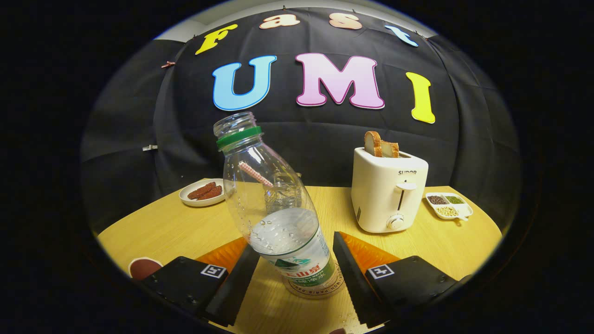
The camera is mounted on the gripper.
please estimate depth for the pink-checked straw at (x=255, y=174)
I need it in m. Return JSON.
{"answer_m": 0.084}
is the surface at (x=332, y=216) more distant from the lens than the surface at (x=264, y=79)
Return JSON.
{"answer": false}
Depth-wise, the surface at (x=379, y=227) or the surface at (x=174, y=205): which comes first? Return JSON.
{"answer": "surface at (x=379, y=227)"}
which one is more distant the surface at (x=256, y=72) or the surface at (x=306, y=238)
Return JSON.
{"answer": "surface at (x=256, y=72)"}
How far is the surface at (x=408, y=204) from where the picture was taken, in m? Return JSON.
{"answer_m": 0.218}
